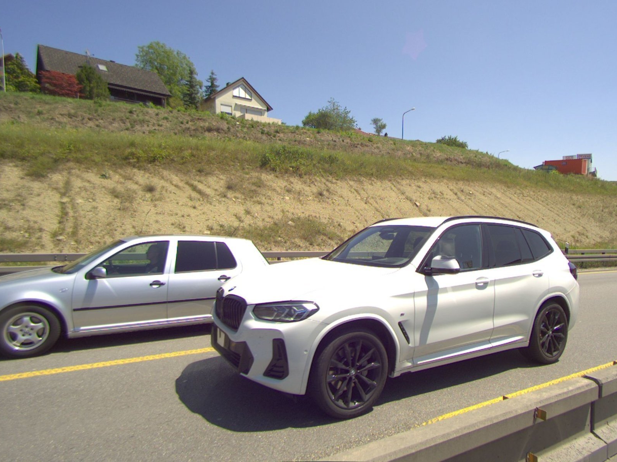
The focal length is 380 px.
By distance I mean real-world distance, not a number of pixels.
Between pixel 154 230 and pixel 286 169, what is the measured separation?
9.06m

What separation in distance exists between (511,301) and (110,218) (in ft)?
42.1

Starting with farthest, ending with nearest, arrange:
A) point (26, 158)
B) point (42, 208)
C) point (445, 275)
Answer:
point (26, 158) > point (42, 208) > point (445, 275)

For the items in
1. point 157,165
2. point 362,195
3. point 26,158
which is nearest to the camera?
point 26,158

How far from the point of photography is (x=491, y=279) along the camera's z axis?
3.88m

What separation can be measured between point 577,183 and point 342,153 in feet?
107

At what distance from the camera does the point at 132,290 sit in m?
4.96

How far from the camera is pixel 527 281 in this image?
4.18m

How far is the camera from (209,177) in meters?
17.5

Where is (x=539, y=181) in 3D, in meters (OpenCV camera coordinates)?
(22.54, -4.68, 36.06)

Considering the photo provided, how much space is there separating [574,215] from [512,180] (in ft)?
18.4

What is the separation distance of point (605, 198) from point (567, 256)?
4509cm

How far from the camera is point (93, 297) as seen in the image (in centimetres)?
475

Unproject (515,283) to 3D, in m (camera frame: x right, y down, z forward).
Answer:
(2.25, 0.55, 4.02)

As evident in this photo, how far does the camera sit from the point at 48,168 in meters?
14.5

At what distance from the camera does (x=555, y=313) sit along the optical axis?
445 cm

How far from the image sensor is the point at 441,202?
24.0m

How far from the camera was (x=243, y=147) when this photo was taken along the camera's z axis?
68.1 ft

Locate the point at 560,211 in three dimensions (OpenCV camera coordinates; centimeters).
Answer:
(2080, -157, 3043)

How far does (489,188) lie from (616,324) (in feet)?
84.5

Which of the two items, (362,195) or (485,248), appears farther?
(362,195)

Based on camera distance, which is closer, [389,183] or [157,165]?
[157,165]

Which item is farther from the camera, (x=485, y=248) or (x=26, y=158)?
(x=26, y=158)
